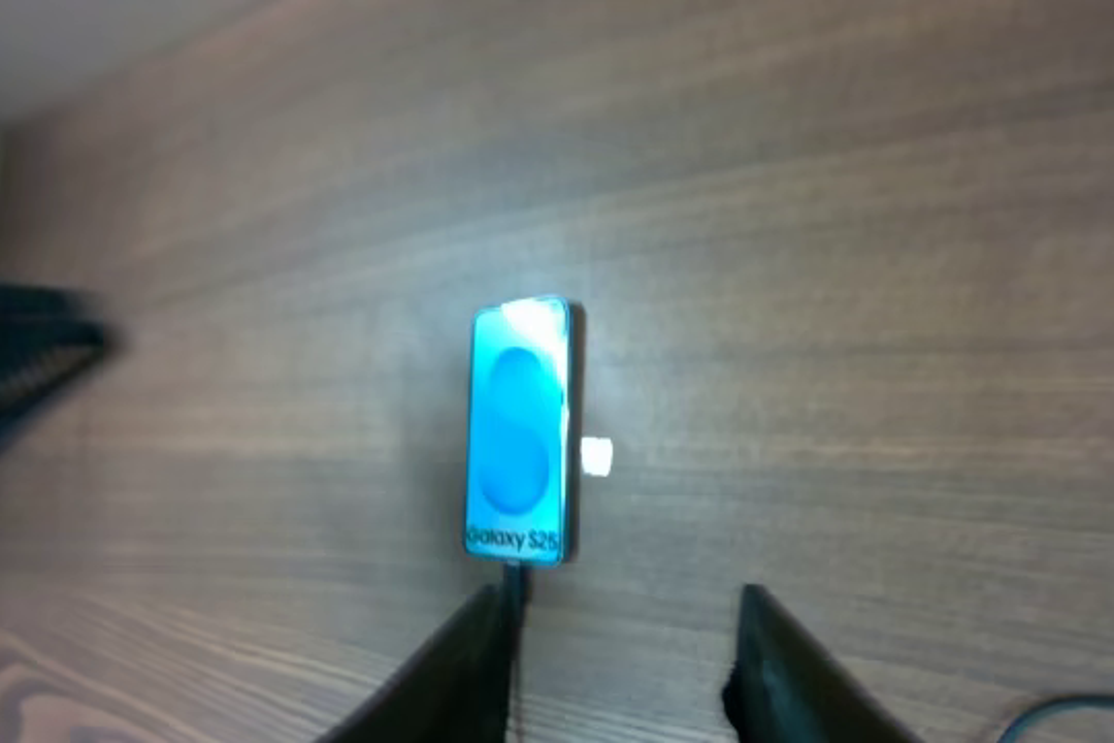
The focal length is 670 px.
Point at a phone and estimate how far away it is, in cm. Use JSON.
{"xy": [518, 523], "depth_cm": 36.7}
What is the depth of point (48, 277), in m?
0.672
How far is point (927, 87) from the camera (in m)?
0.306
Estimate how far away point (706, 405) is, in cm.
33.5
